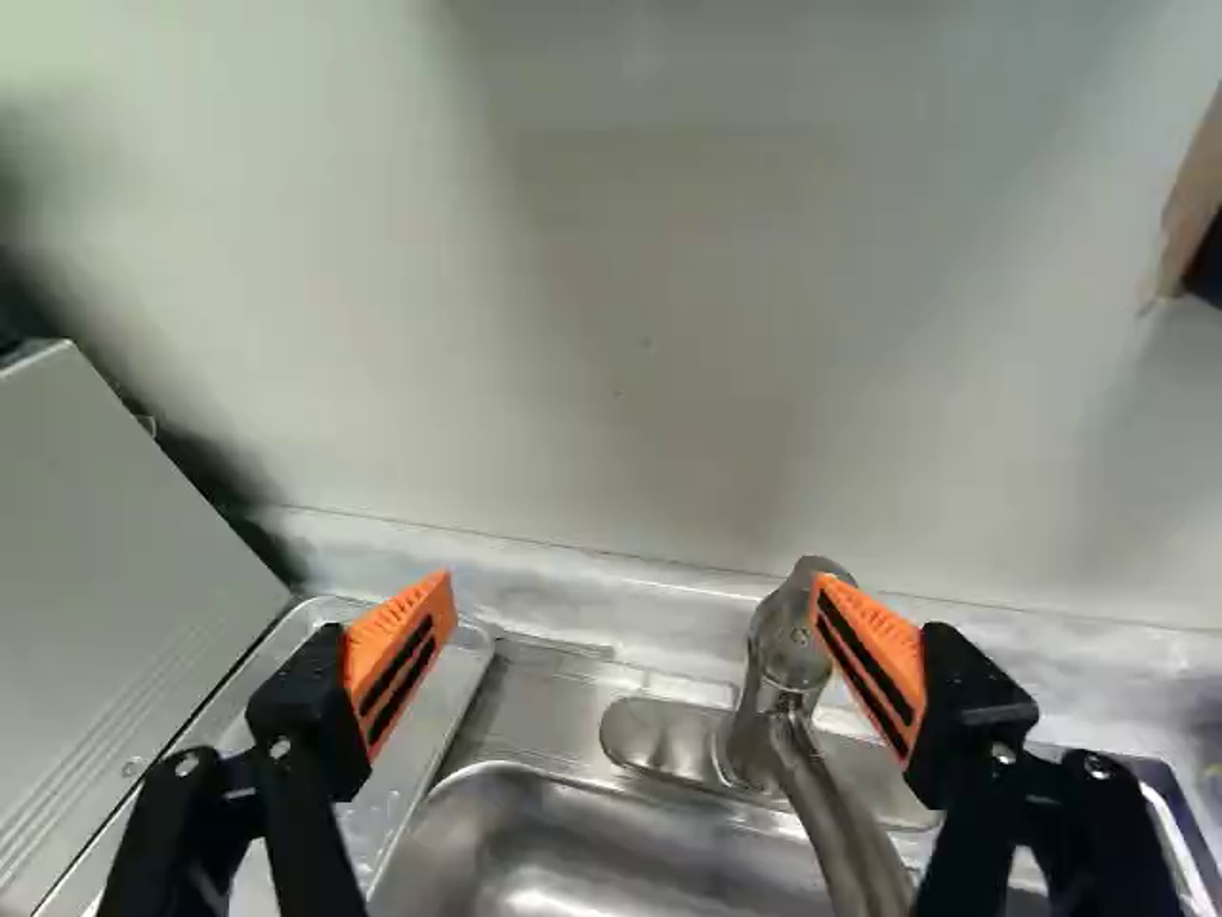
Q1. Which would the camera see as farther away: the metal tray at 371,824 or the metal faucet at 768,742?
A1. The metal tray.

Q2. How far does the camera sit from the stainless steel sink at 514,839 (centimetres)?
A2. 42.7 centimetres.

